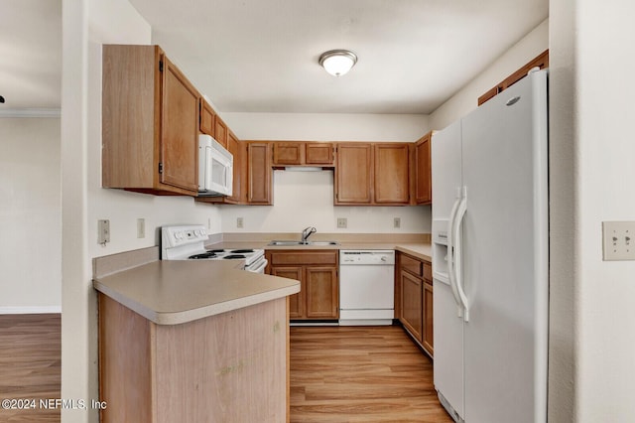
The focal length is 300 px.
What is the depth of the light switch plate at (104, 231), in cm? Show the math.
Opposite edges: (103, 219), (103, 245)
Real size ~ 13.0 cm
Size in pixels = 245 - 219 = 26 px
Depth = focal length * real size / size in pixels = 300 * 13.0 / 26 = 150.0 cm
